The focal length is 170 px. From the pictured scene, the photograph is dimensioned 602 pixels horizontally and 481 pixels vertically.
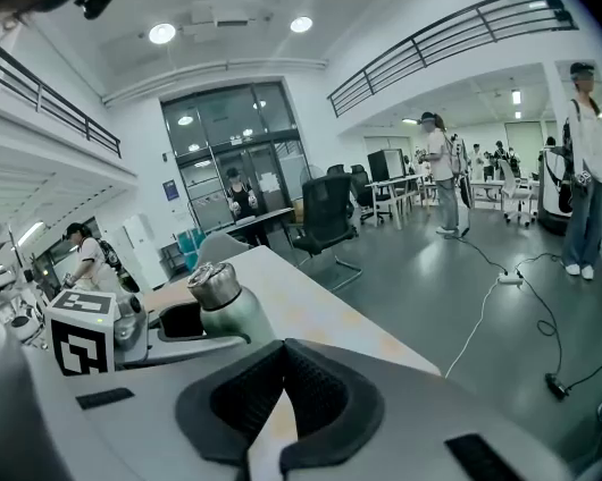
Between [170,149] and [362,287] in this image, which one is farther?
[170,149]

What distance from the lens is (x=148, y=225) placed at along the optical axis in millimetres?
2964

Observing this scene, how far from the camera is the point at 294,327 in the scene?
234mm

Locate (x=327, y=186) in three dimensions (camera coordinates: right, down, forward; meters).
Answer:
(0.205, -0.411, 1.281)

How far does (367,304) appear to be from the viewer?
122.7 centimetres

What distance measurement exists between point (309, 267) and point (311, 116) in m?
4.541

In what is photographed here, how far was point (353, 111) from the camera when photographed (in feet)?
13.129

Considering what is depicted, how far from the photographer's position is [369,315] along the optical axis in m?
1.114

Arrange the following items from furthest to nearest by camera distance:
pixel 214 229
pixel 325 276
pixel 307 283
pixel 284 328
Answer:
1. pixel 214 229
2. pixel 325 276
3. pixel 307 283
4. pixel 284 328

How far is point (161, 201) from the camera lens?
3.123 meters

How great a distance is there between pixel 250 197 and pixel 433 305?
2243mm

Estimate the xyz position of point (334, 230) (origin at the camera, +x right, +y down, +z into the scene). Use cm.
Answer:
(29.3, -8.6, 148.8)

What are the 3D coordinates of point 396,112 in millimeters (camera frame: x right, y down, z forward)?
(2383, -3148, 3449)

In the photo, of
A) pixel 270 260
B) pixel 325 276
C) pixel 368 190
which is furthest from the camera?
pixel 368 190

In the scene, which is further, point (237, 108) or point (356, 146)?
point (356, 146)

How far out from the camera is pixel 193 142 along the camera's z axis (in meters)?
3.465

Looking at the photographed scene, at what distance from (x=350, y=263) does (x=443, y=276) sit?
3.099ft

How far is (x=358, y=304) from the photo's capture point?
1.256 metres

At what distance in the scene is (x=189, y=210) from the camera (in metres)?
3.438

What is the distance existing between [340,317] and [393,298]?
1225 millimetres

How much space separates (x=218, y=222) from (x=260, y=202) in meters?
1.219

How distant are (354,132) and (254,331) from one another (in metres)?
6.199

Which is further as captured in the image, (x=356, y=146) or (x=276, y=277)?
(x=356, y=146)
